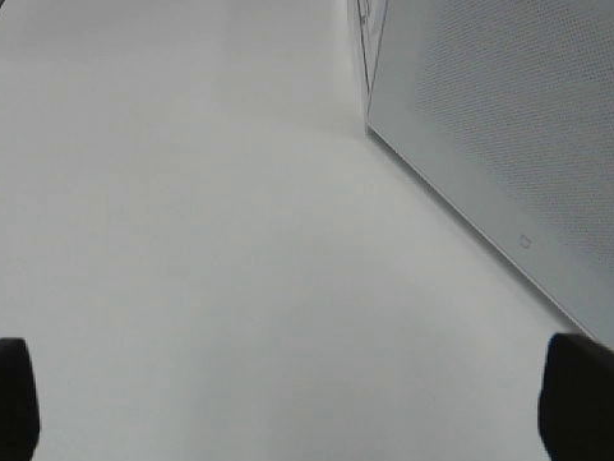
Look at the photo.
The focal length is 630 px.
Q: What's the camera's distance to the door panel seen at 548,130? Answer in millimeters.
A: 373 millimeters, roughly.
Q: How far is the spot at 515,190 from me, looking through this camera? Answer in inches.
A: 16.4 inches.
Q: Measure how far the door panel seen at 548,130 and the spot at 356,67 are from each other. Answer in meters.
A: They're about 0.262 meters apart.
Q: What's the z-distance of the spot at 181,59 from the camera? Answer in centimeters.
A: 59.4 centimeters, roughly.
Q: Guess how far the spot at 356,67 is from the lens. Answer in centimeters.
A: Somewhere near 59.7 centimeters.
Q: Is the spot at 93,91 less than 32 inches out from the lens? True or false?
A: True.
